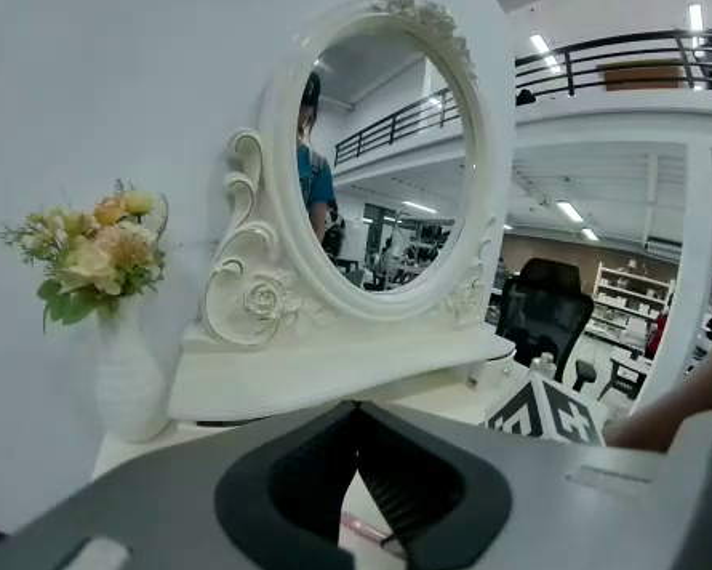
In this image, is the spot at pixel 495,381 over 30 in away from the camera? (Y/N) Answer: N.
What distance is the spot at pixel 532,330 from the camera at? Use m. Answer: 1.174 m.
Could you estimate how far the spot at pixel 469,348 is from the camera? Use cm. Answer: 51.9 cm.
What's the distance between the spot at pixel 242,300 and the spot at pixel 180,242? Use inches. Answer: 5.0 in.
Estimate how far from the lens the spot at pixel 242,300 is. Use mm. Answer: 332 mm.
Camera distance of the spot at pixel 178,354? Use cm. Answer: 31.7 cm.
